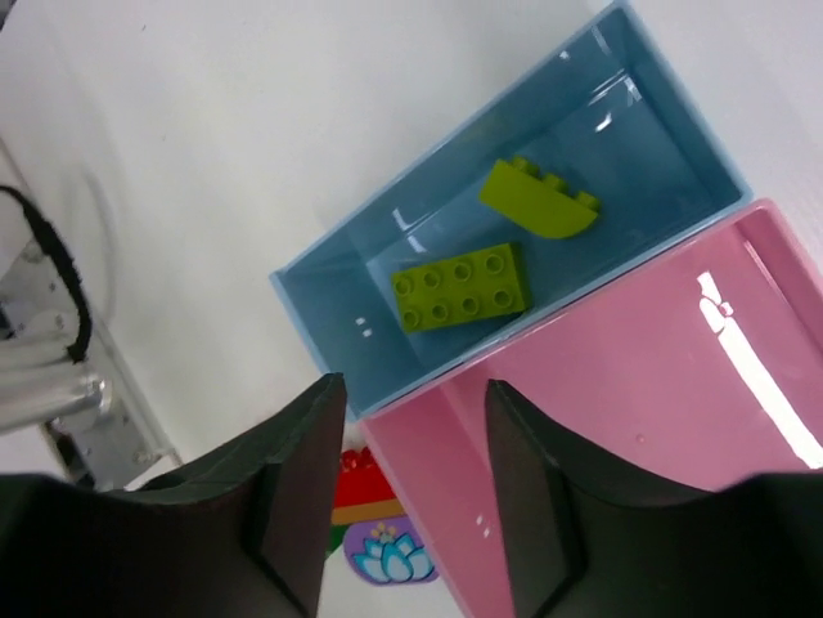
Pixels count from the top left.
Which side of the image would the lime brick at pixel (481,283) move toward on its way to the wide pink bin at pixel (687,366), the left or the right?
right
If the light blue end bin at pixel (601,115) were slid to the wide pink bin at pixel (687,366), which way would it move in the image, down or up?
down
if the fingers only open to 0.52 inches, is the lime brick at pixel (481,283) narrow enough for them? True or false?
false
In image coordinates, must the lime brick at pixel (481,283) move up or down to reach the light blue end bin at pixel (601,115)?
up
